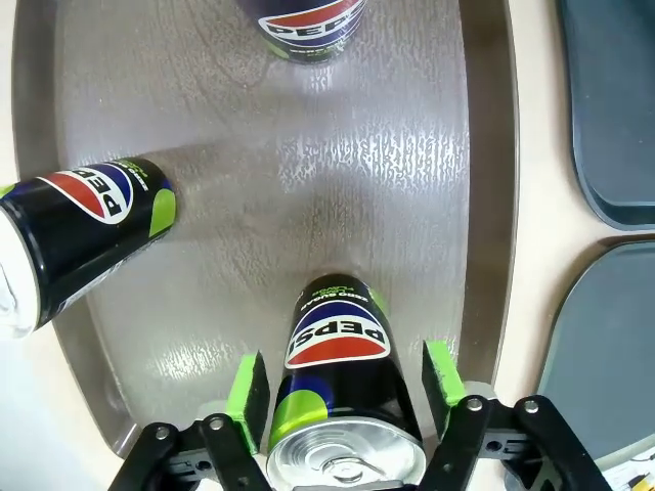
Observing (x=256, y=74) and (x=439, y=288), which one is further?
(x=439, y=288)

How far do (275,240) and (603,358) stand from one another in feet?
0.890

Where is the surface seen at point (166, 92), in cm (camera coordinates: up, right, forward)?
(8.7, -8.9, 17.9)

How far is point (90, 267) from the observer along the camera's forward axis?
117 millimetres

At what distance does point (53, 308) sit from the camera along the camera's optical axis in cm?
9.9

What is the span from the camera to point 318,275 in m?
0.210

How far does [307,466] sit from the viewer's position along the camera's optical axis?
0.096 metres

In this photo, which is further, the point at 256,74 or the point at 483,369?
the point at 483,369

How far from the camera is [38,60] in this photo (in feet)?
0.526

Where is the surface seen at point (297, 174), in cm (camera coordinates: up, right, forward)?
(4.0, -1.6, 19.3)

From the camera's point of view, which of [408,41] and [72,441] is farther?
[72,441]

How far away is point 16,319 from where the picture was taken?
0.091 m

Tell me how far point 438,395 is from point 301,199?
0.402ft

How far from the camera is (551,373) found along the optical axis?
236mm

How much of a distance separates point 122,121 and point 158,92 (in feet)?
0.092

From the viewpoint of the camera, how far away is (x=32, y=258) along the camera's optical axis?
0.283ft

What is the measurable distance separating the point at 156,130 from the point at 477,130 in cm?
17.7

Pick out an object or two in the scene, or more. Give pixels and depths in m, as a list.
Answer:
- upright Pepsi can [338,393]: 0.112 m
